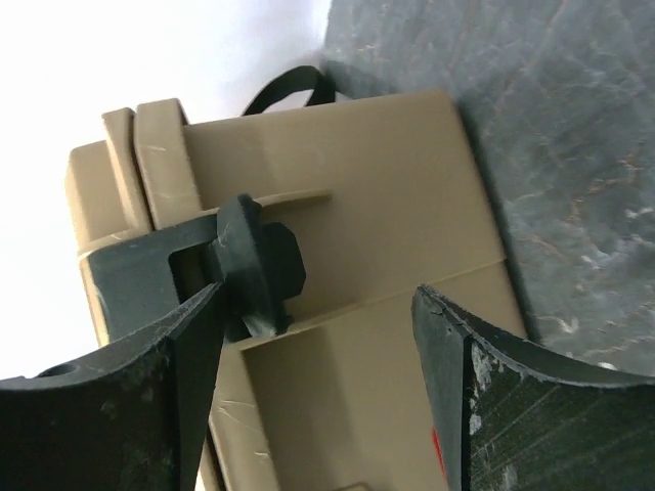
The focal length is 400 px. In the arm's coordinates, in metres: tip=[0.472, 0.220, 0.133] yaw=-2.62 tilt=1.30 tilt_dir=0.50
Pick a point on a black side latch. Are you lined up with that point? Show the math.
Black side latch: at (261, 268)
Spot straight below the gripper: (320, 294)
Error right in the image ≈ -0.011 m
Error up in the image ≈ 0.010 m
Image right, in the arm's axes = (cos(yaw), sin(yaw)) = (cos(-2.62), sin(-2.62)) = (-0.867, -0.498)
Image up, in the arm's axes = (-sin(yaw), cos(yaw)) = (0.498, -0.867)
Move = error right × image right + error up × image up = -0.011 × (-0.867, -0.498) + 0.010 × (0.498, -0.867) = (0.015, -0.003) m
New position = tip + move = (0.472, 0.220) + (0.015, -0.003) = (0.487, 0.217) m
Length of the move = √(0.015² + (-0.003)²) = 0.015 m
Lined up (within 0.02 m)? 0.015 < 0.02, so yes
